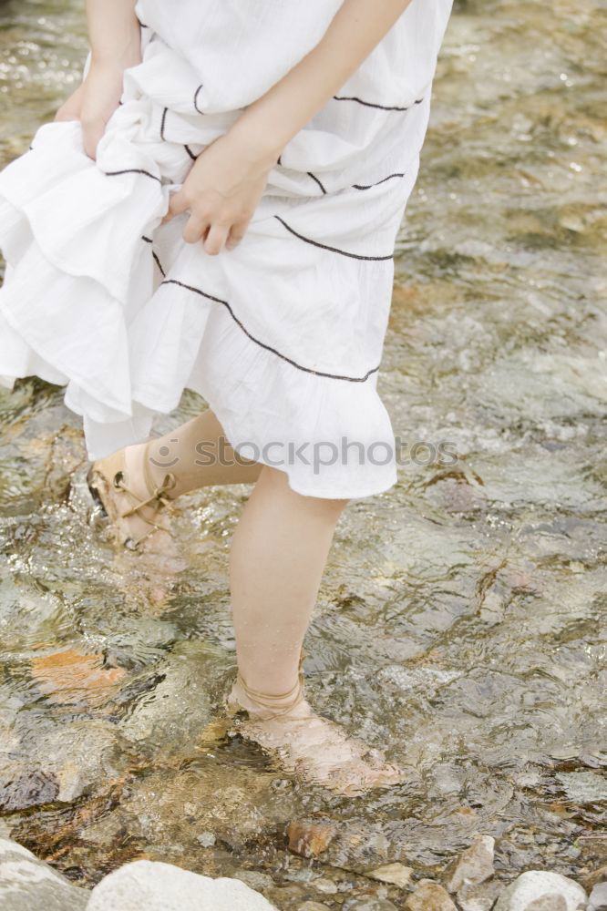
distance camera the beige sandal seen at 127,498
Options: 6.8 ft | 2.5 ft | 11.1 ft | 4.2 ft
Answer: 6.8 ft
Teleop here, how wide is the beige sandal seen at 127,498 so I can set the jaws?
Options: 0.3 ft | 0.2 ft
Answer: 0.3 ft
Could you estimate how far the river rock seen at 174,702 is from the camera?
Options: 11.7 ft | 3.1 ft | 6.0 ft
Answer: 6.0 ft
